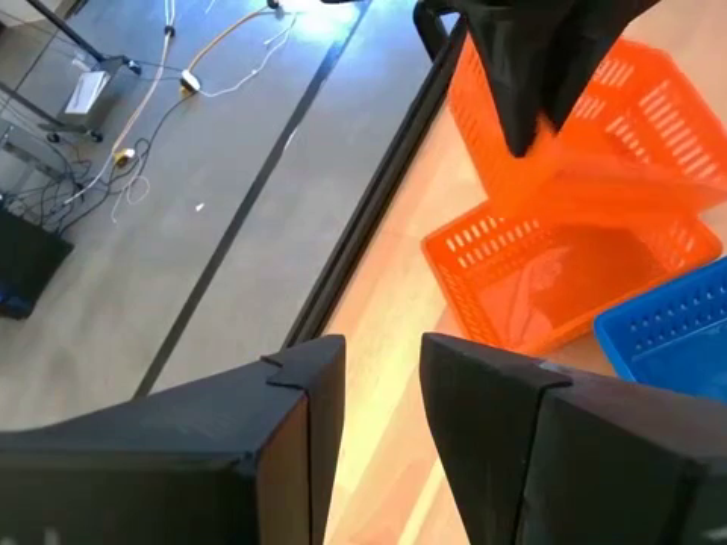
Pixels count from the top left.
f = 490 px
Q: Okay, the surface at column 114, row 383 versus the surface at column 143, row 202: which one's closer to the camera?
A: surface at column 114, row 383
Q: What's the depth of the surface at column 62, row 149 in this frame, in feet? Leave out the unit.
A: 10.3
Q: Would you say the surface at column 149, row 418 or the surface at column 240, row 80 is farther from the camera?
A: surface at column 240, row 80
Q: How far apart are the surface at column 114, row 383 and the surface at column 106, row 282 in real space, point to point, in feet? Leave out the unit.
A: 1.9
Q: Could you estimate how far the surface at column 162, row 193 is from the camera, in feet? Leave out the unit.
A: 7.9
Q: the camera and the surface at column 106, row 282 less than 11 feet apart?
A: yes
